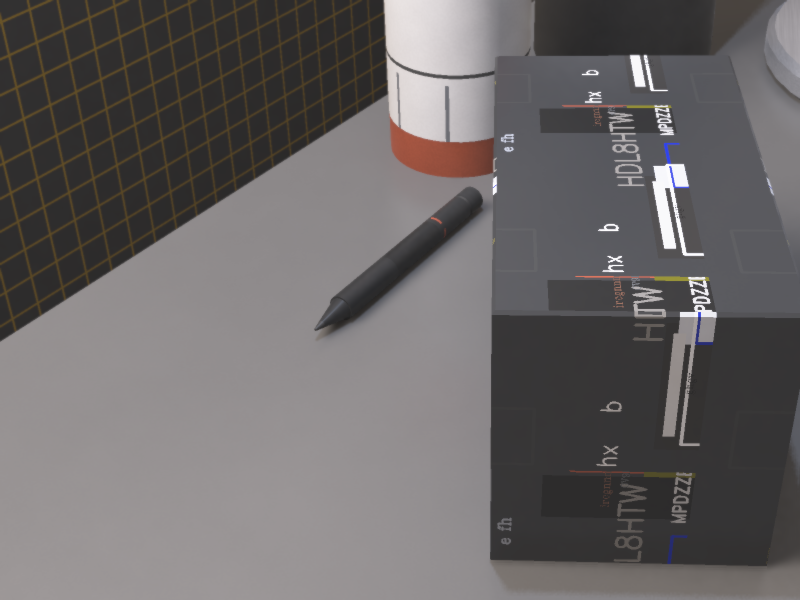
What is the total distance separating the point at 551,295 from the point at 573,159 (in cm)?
6.0

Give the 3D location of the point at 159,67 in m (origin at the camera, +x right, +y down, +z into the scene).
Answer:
(-0.169, -0.164, 0.921)

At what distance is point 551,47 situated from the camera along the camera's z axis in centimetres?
54.9

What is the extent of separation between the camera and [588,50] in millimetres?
535

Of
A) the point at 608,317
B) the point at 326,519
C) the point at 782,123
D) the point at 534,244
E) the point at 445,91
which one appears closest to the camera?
the point at 608,317

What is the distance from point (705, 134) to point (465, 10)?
0.129 m

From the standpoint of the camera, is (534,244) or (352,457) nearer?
(534,244)

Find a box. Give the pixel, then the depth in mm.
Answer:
(636, 315), 283 mm

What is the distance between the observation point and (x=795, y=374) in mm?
290

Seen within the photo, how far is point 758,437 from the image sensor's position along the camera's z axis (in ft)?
0.988

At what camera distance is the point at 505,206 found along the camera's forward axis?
12.59 inches

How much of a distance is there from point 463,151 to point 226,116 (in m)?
0.547

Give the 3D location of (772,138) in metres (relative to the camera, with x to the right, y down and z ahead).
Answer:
(0.142, -0.062, 0.501)

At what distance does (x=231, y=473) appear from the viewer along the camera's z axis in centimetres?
36.1

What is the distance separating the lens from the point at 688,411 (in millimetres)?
298

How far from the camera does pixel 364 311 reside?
0.420 metres

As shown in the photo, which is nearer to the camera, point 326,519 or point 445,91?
point 326,519

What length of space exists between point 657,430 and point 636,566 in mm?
45
